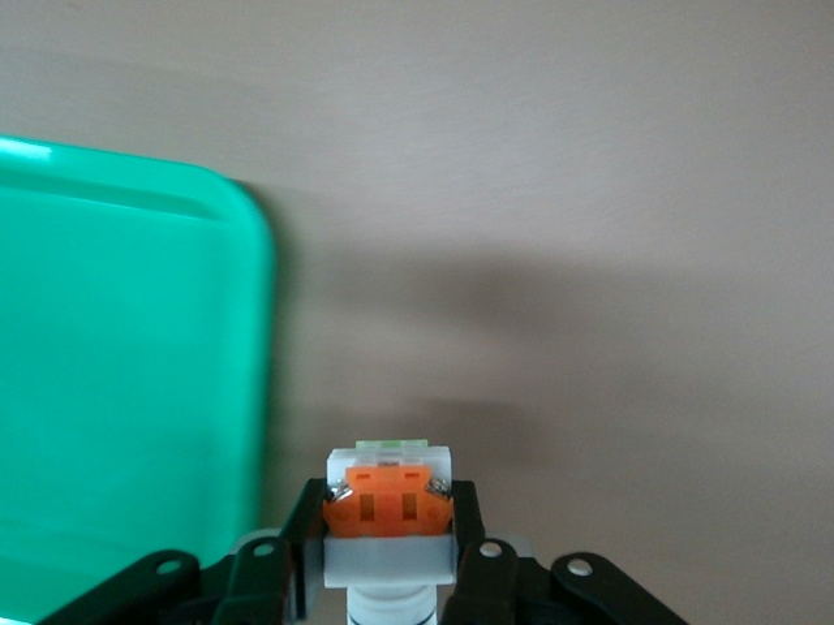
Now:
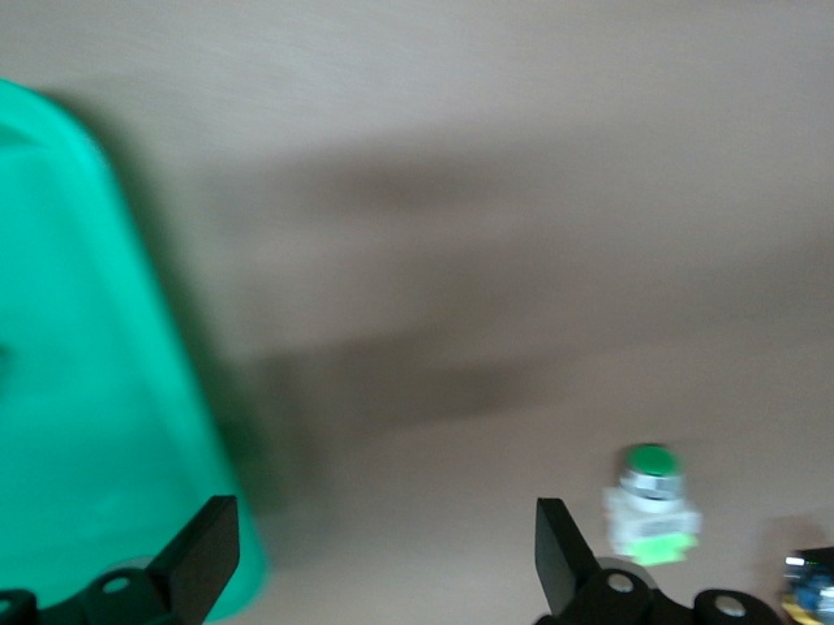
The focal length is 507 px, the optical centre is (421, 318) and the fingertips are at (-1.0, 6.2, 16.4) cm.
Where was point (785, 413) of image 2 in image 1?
out of view
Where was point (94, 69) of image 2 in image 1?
[282, 178]
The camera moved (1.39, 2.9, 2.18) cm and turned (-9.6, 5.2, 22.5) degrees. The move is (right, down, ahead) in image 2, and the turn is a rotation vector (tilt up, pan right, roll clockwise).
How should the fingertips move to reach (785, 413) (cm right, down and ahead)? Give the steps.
Match in image 1: out of view, so can't triangulate
Estimated depth ≈ 29.0 cm
Right of the camera ≈ 21.1 cm
Down from the camera ≈ 5.5 cm
From the fingertips = (right, down, depth) − fingertips = (21.1, 5.5, 29.0) − (-1.0, 6.2, 16.4) = (22.1, -0.7, 12.6) cm
Is that point where the fingertips would close? no
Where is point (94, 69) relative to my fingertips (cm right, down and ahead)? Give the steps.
Match in image 1: (282, 178)
Lens distortion: small
Without the rotation = (282, 178) rotated by (9.6, -5.2, -22.5) degrees = (158, 158)
Parallax in y = 158 − 69 = 89 px
Pixels from centre = 158 − 318 = -160 px
Depth = (focal length × move down − pixels from centre × move ahead) ÷ parallax = (507 × 2.9 − (-160) × 2.18) ÷ 89 = (1470.3 − (-348.8)) ÷ 89 = 1819.1 ÷ 89 = 20.4 cm
Right of the camera ≈ -13.3 cm
Down from the camera ≈ -10.1 cm
From the fingertips = (right, down, depth) − fingertips = (-13.3, -10.1, 20.4) − (-1.0, 6.2, 16.4) = (-12.3, -16.3, 4.0) cm
Is that point where the fingertips would close? no
